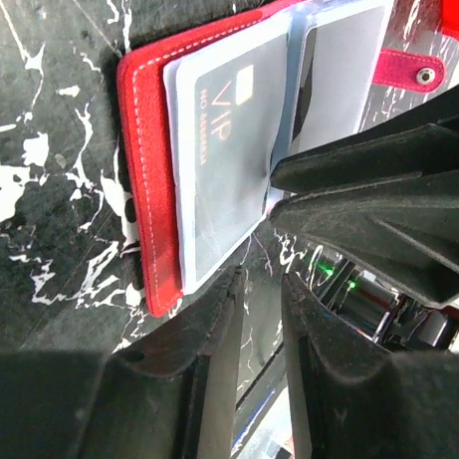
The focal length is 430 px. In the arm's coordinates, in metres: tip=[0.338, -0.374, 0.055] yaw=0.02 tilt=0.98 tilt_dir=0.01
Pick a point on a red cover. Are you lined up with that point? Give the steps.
Red cover: pixel (138, 75)
Where the gripper would land if lowered straight down: (200, 240)
Error right in the image ≈ -0.005 m
Error up in the image ≈ 0.069 m
Image right, in the arm's axes = (cos(yaw), sin(yaw)) = (cos(0.02), sin(0.02)) = (1.000, 0.020)
Image up, in the arm's axes = (-sin(yaw), cos(yaw)) = (-0.020, 1.000)
Move = error right × image right + error up × image up = -0.005 × (1.000, 0.020) + 0.069 × (-0.020, 1.000) = (-0.006, 0.069) m
Target = tip + move = (0.338, -0.374) + (-0.006, 0.069) = (0.332, -0.305) m
Distance to move = √((-0.006)² + 0.069²) = 0.069 m
Lined up (within 0.02 m)? 0.069 ≥ 0.02, so no
